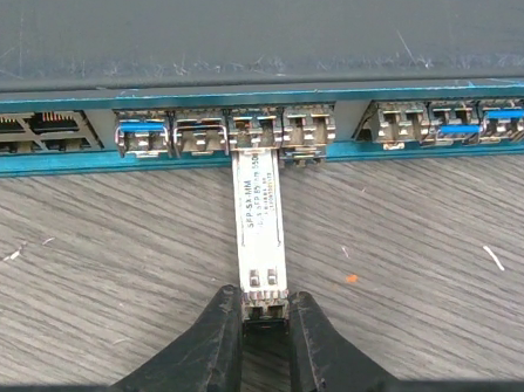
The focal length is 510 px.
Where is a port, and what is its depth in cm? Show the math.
Location: (201, 124)
Edge pixels: (172, 132), (226, 132)
Span in pixels = 226 − 172 = 54 px
True span ≈ 1.4 cm
Distance from the camera = focal length × true span / span in pixels = 510 × 1.4 / 54 = 13.2 cm
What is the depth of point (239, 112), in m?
0.130
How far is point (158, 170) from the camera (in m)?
0.157
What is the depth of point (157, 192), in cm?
15.7
